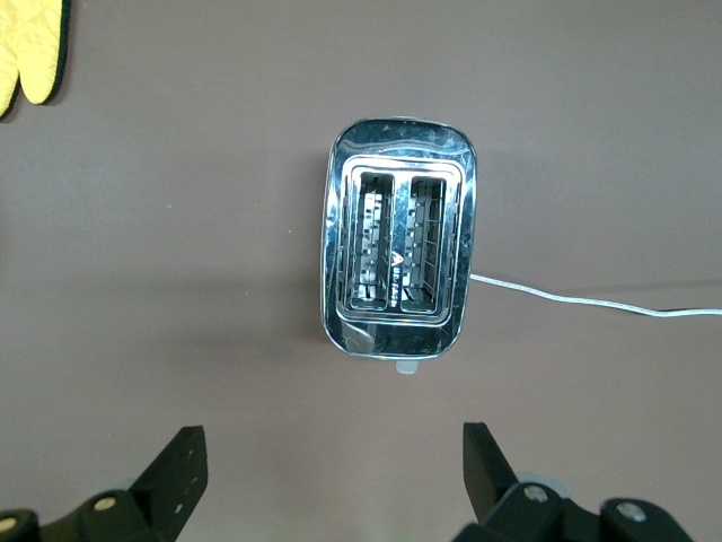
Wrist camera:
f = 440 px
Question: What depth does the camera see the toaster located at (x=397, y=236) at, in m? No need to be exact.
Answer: approx. 0.45 m

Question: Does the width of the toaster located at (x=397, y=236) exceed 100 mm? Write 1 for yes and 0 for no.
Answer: 1

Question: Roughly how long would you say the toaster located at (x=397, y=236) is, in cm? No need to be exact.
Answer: approx. 25 cm

